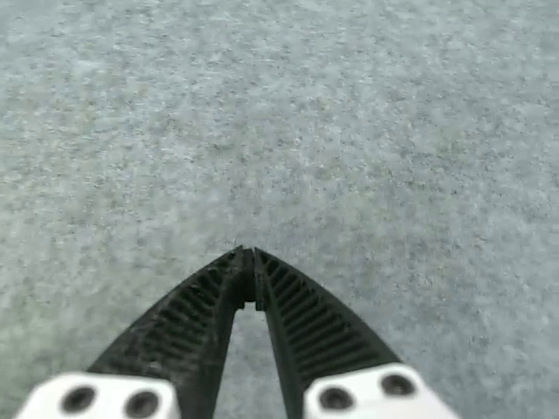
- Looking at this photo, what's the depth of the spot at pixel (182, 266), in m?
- About 0.187 metres from the camera.
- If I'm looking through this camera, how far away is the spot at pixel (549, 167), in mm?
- Somewhere near 224 millimetres.
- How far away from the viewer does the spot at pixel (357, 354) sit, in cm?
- About 8.7 centimetres.
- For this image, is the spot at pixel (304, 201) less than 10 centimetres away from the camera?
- No.
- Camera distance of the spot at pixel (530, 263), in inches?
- It's about 8.1 inches away.
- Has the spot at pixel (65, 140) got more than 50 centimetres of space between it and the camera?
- No.
